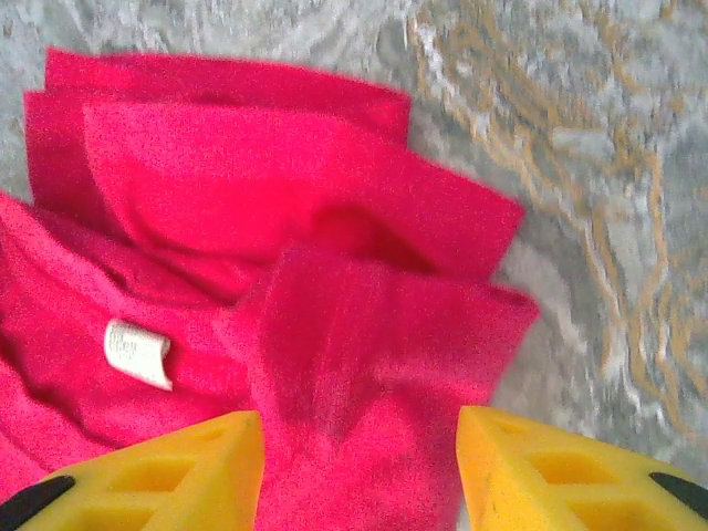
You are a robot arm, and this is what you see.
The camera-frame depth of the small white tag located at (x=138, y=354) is 14 centimeters.
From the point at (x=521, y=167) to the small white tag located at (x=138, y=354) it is 13 centimeters.
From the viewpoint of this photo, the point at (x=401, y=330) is 11 centimeters away.
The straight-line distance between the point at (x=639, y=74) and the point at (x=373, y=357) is 10 centimeters.
